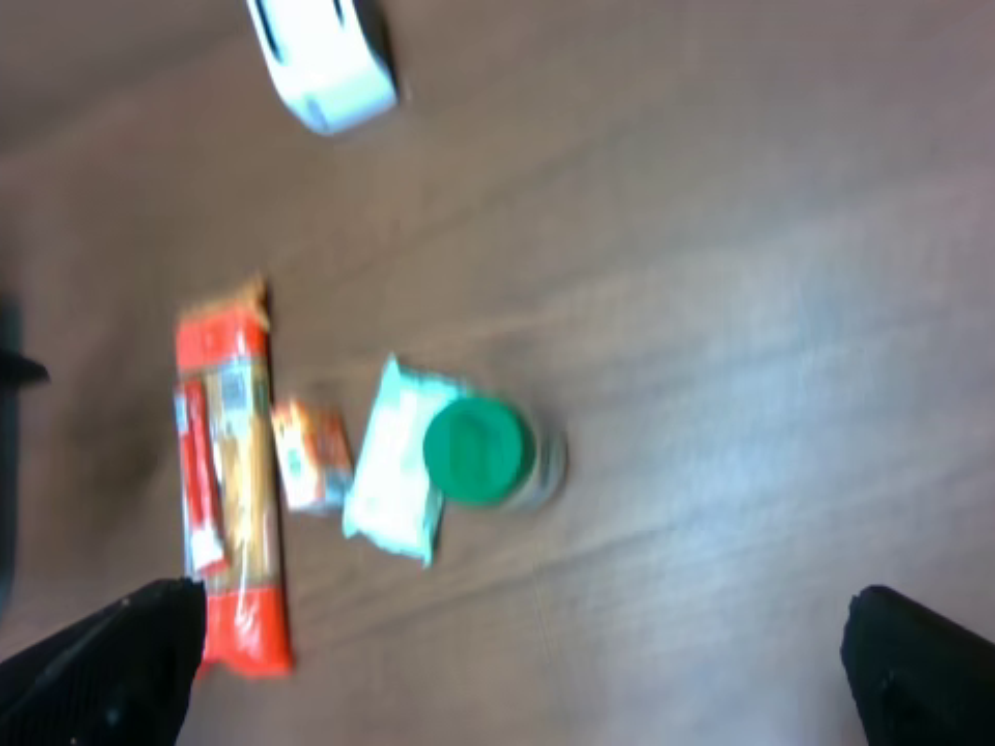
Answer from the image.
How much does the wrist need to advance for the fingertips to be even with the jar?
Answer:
About 26.3 cm
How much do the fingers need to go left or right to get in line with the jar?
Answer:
Left 2.1 cm
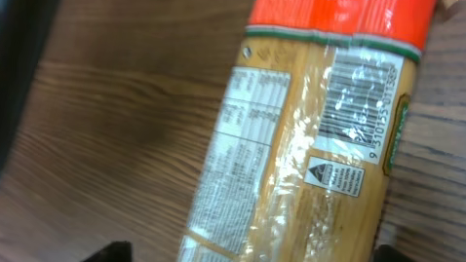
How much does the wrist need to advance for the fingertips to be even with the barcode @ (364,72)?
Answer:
About 5.5 cm
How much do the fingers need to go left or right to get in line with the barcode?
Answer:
Right 4.4 cm
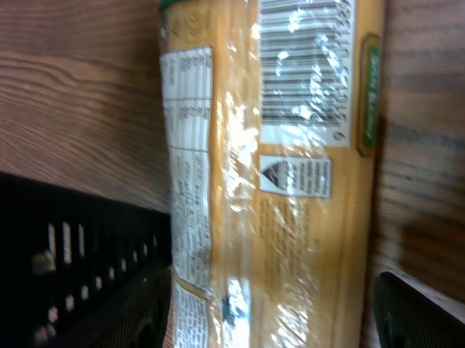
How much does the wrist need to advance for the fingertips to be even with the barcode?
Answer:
About 2.1 cm
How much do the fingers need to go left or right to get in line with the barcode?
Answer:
Right 0.9 cm
